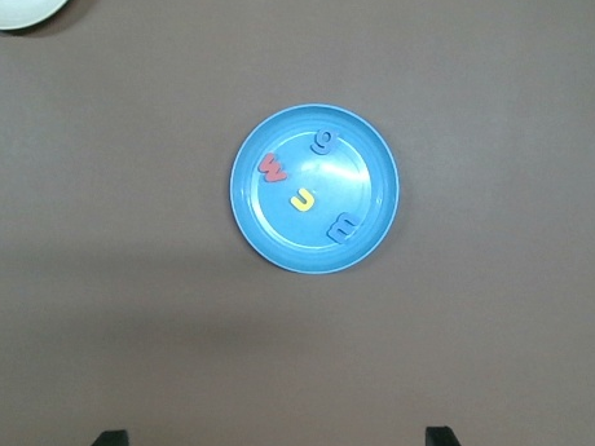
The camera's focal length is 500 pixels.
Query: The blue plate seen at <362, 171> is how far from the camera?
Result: ~0.603 m
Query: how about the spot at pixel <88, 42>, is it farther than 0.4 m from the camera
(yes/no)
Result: yes
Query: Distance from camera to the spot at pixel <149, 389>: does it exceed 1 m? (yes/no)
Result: no
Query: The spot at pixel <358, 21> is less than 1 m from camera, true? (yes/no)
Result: yes
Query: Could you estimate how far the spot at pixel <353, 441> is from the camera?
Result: ~0.624 m
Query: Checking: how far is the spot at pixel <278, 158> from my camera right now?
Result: ~0.605 m
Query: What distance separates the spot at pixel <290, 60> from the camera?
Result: ~0.603 m
